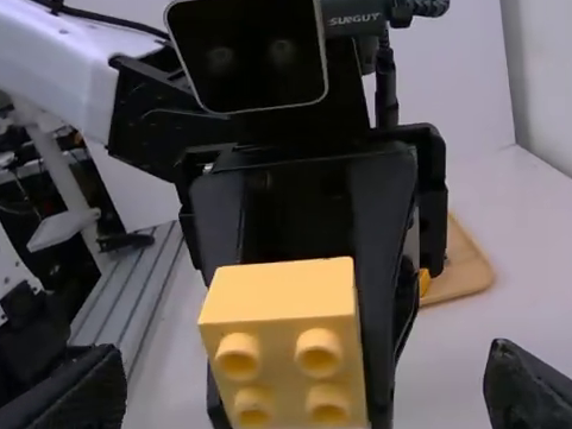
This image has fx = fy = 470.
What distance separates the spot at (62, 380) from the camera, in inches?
3.1 inches
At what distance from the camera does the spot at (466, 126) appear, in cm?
85.3 centimetres
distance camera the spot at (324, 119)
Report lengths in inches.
6.9 inches
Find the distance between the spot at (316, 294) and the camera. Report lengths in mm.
98 millimetres
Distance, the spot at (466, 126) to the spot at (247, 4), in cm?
81.7 centimetres
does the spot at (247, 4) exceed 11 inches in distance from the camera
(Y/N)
N
